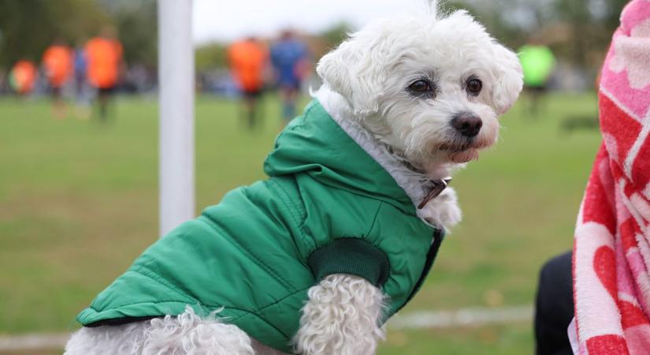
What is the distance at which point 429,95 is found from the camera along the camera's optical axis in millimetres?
2379

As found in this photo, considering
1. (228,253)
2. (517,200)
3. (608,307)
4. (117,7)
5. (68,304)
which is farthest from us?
(117,7)

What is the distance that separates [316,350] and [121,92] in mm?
57925

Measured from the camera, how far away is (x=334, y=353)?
2.15m

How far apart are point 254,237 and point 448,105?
2.47 ft

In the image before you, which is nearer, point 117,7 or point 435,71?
point 435,71

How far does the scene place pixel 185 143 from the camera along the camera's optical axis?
242 centimetres

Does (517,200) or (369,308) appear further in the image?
(517,200)

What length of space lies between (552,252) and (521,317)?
63.3 inches

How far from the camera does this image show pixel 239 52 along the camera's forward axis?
20.6m

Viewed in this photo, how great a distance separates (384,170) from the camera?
7.40ft

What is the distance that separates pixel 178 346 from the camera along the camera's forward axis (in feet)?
6.60

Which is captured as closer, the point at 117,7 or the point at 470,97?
the point at 470,97

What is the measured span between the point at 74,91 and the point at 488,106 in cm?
2903

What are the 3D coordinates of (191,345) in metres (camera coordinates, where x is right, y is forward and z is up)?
(-0.36, 2.01, -0.45)

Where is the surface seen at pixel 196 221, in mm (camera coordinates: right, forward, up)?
(-378, 2191, -129)

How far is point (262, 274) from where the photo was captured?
210 cm

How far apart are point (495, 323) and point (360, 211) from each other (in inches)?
101

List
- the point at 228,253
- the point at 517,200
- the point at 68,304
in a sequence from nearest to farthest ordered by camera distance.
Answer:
the point at 228,253, the point at 68,304, the point at 517,200

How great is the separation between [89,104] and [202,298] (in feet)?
92.9

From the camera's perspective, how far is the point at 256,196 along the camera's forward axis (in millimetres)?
2223

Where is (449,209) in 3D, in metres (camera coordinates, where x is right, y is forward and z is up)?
(0.41, 2.43, -0.10)

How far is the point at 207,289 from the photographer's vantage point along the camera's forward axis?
206 centimetres
